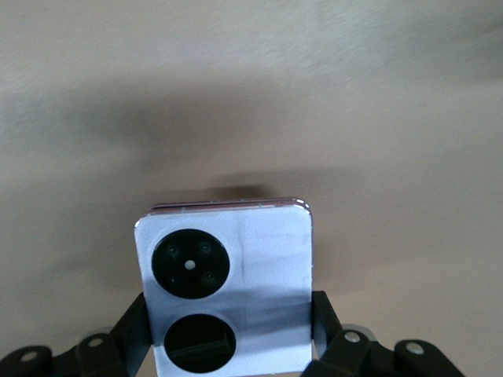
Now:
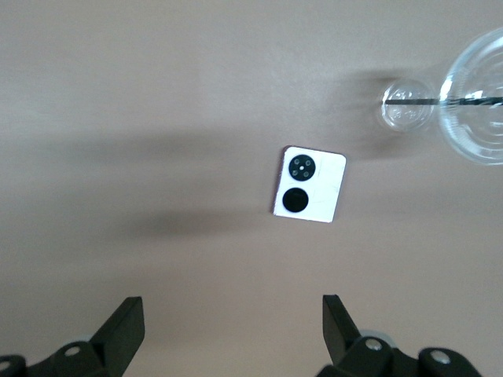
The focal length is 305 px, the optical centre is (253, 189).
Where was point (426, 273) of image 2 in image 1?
out of view
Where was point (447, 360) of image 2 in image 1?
on the gripper
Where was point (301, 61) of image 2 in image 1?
out of view
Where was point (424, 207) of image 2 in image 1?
out of view
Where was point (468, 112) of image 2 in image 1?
out of view
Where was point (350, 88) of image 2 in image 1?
out of view
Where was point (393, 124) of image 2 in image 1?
out of view
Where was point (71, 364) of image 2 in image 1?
on the gripper
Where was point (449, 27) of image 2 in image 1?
out of view
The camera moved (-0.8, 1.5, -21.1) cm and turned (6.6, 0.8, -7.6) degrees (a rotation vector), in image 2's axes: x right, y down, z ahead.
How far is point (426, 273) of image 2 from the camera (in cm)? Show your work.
Same point in image 1: out of view, so can't triangulate
Depth by eye: about 40.9 cm
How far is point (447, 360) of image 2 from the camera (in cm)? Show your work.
Same point in image 1: it moves with the camera, so can't triangulate
Depth by eye: about 9.2 cm
